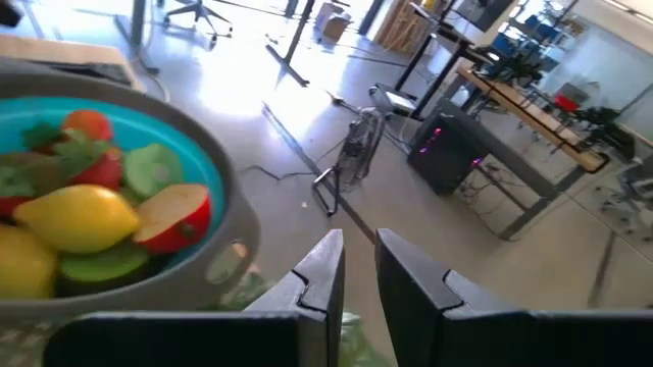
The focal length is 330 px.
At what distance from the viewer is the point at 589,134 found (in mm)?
2639

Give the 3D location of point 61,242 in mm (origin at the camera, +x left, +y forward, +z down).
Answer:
(162, 195, 35)

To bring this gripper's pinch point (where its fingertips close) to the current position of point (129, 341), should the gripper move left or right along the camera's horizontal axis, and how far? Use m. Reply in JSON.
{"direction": "left", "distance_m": 0.032}

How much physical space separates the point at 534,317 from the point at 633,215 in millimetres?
6532

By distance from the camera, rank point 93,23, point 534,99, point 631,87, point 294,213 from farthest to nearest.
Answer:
point 631,87 > point 534,99 > point 93,23 > point 294,213

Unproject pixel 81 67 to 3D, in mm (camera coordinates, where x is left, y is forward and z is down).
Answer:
(464, 600, -214)

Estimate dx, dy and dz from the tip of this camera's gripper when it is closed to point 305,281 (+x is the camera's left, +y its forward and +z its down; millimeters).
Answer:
(16, -41, 2)

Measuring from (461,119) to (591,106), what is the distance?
49.35 inches

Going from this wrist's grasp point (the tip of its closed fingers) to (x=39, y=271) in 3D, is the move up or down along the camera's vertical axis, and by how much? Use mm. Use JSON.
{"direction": "down", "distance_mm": 32}

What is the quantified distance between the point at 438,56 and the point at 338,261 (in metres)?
4.871

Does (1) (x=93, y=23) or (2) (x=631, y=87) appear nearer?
(1) (x=93, y=23)

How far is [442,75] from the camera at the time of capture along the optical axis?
10.819 feet

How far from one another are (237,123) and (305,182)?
0.645 metres

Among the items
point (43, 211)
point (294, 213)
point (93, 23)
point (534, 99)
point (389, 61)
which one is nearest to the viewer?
point (43, 211)

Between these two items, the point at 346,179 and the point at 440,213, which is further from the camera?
the point at 440,213

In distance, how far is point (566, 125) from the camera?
276.8 centimetres

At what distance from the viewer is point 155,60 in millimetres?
2373

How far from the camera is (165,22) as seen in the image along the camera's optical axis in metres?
2.880

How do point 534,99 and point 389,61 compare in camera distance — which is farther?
point 389,61

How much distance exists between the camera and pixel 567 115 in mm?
2876

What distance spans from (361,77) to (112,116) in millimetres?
4084

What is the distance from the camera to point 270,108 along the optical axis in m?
2.599

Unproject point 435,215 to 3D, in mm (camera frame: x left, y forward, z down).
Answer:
(-784, 2534, 242)

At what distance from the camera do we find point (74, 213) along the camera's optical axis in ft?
0.637

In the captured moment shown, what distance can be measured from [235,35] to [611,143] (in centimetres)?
354.5

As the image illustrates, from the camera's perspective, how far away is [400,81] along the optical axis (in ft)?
12.808

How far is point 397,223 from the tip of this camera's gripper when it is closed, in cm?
217.2
